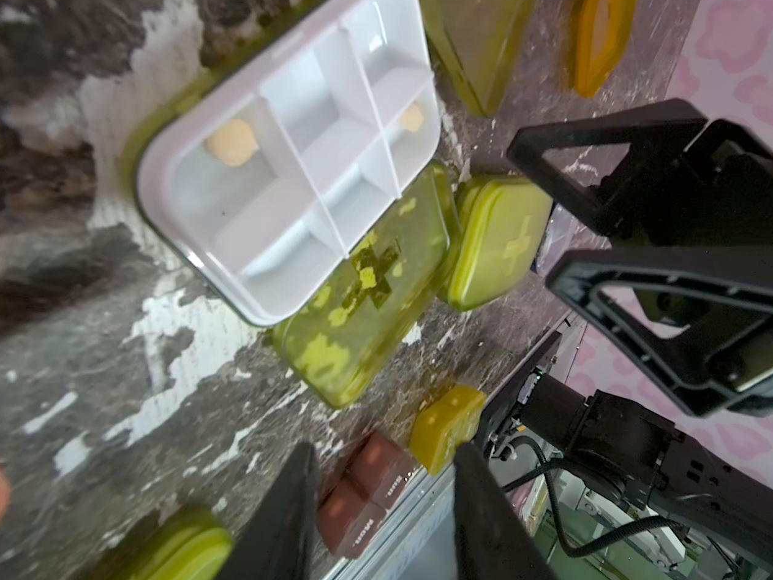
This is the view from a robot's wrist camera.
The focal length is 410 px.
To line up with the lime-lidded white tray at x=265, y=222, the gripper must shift left.
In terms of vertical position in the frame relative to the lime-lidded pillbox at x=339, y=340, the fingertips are further down.
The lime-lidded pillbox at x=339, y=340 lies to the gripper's left.
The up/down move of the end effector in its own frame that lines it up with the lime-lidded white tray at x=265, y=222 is 41mm up.
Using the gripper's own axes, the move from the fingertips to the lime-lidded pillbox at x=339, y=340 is 20mm left, 34mm down and 79mm forward.
